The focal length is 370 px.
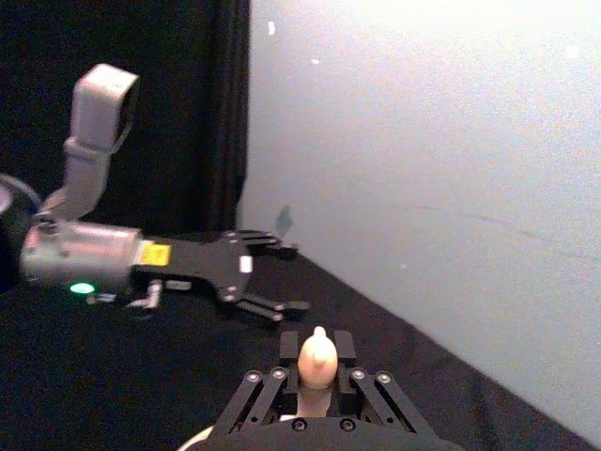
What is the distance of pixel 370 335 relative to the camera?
1.599 feet

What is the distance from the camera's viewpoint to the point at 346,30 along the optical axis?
60.6 cm

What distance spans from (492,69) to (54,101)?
0.80 meters

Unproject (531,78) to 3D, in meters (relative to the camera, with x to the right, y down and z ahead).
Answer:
(0.243, -0.154, 0.383)

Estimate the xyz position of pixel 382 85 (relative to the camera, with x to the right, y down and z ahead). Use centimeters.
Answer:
(12.6, -20.9, 55.1)

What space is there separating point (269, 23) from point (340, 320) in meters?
0.65

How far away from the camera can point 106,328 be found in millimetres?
437

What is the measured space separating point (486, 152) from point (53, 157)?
815mm

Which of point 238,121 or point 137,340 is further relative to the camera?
point 238,121

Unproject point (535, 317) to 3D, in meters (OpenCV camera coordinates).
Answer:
(0.256, 0.099, 0.395)

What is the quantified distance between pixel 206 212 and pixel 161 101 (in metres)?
0.28

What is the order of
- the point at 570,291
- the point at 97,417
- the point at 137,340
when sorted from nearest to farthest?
1. the point at 97,417
2. the point at 570,291
3. the point at 137,340

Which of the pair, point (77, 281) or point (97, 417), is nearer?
point (77, 281)

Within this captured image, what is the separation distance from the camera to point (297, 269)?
0.68 m

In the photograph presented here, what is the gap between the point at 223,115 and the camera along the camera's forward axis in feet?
2.89

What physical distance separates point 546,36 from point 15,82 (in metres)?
0.87

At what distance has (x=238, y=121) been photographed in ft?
2.97

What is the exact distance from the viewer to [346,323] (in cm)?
51.0

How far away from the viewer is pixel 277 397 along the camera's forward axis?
124 mm

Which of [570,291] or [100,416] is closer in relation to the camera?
[100,416]

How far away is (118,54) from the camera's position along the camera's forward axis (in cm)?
77.9

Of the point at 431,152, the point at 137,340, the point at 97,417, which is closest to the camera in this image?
the point at 97,417

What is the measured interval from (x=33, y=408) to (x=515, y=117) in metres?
0.55
